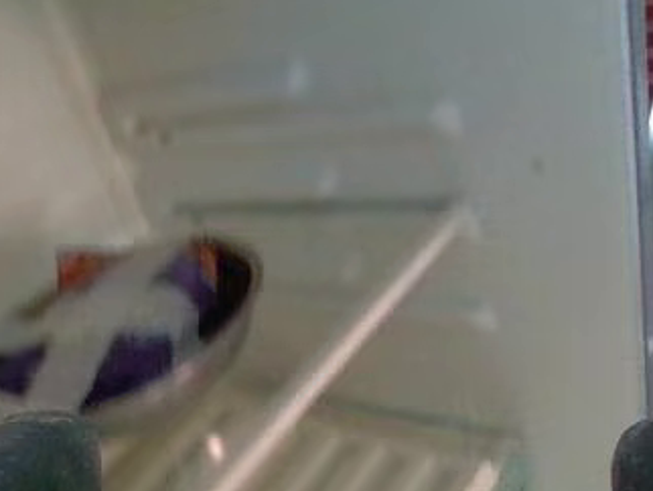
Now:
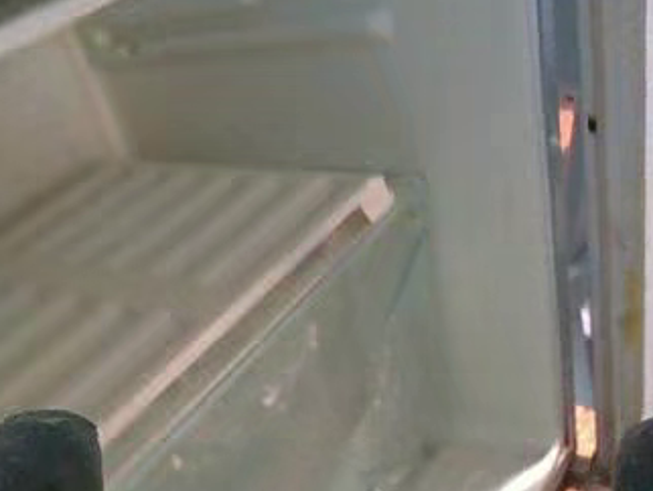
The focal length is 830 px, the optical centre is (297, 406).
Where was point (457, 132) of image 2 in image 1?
[560, 411]
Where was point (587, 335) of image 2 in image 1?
out of view
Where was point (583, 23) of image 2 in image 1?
out of view
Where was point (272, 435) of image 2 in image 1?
out of view
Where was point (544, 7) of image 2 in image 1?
[651, 329]
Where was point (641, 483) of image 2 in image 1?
on the gripper
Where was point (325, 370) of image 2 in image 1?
out of view
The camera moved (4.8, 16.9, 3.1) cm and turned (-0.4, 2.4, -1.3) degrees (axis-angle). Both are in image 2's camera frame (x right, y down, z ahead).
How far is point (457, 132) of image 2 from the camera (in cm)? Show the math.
Match in image 1: (560, 411)
Lens distortion: small
Without the rotation = (560, 411) rotated by (0.4, -2.4, 1.3) degrees = (522, 411)
Shift in y = 411 - 132 = 279 px
Pixels from centre = 411 - 406 = 5 px
Depth = (focal length × move down - pixels from centre × move ahead) / shift = (830 × 16.9 - 5 × 3.1) / 279 = (14027 - 15.5) / 279 = 14011.5 / 279 = 50.2 cm
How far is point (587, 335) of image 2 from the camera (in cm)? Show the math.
Match in image 1: out of view, so can't triangulate
Depth ≈ 55.3 cm
